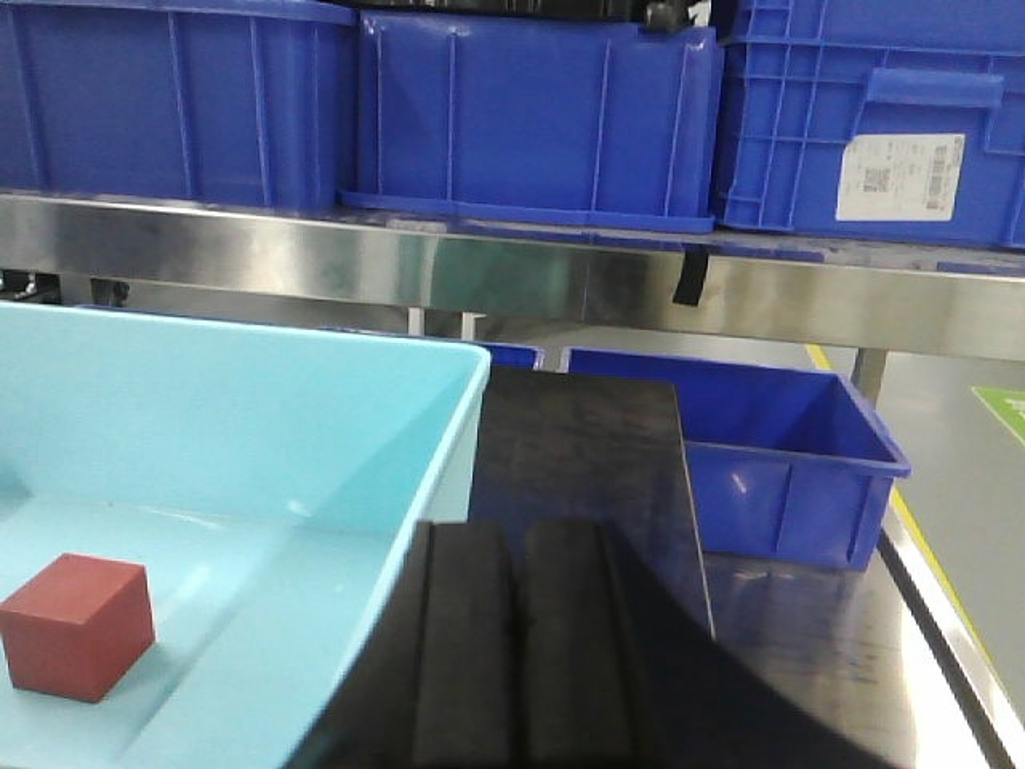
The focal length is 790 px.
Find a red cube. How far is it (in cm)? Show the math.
Pixel: (76, 625)
Edges: (77, 555), (77, 699)
Size in pixels = 699 - 555 = 144 px
Physical size ≈ 5.0 cm
Depth = focal length · physical size / size in pixels = 790 · 5.0 / 144 = 27.4 cm
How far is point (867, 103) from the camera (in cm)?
68.0
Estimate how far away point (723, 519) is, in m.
1.070
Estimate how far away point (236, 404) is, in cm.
37.2
